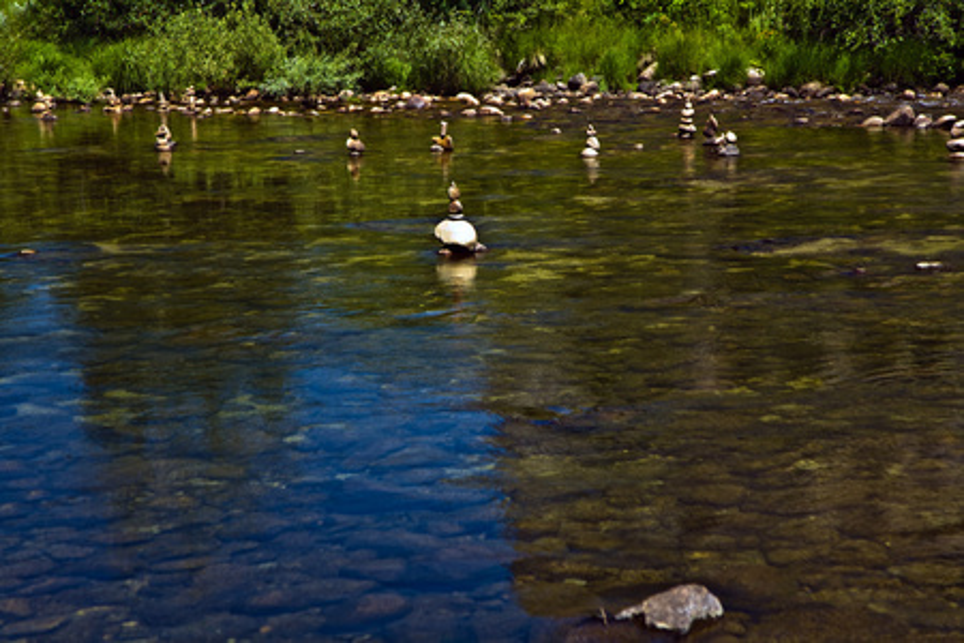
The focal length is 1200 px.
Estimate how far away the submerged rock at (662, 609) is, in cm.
399.6
